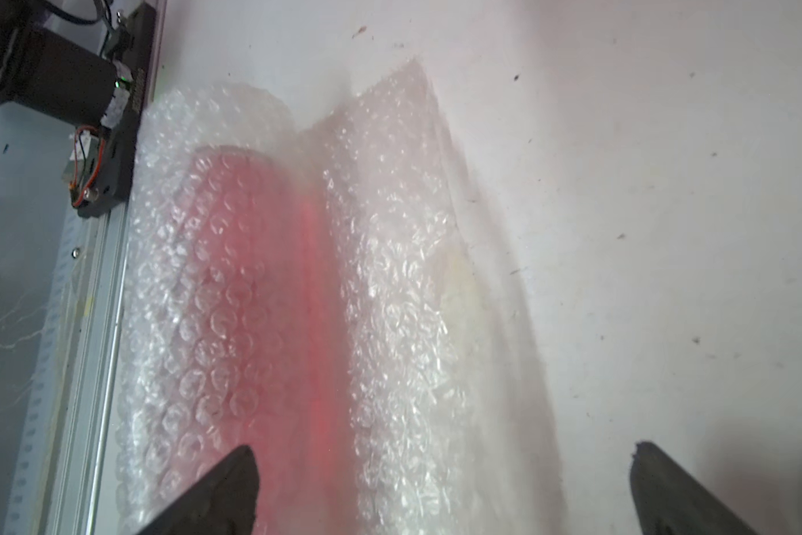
the bubble wrap seen at <352, 376> side relative to gripper (left/right): Left.
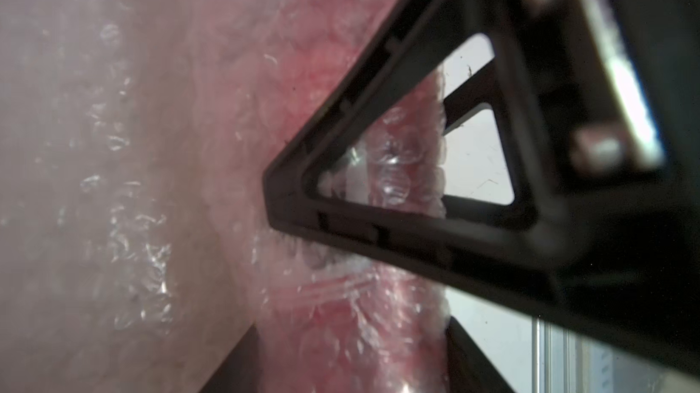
the bubble wrap seen at <94, 318> side relative to gripper (left/right): Left.
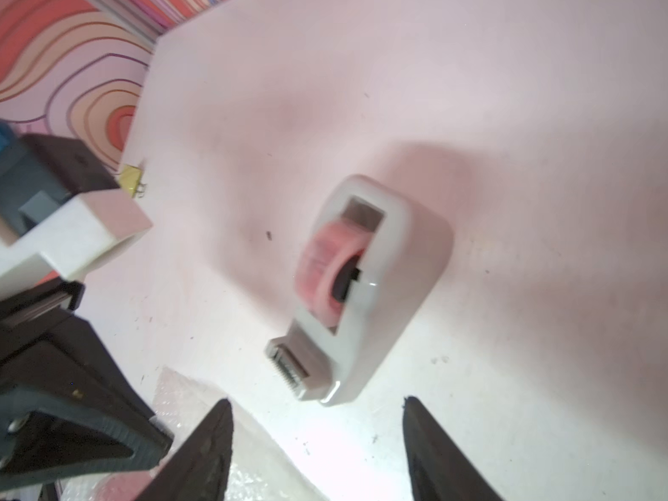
the bubble wrap seen at <266, 480> side relative to gripper (left/right): Left.
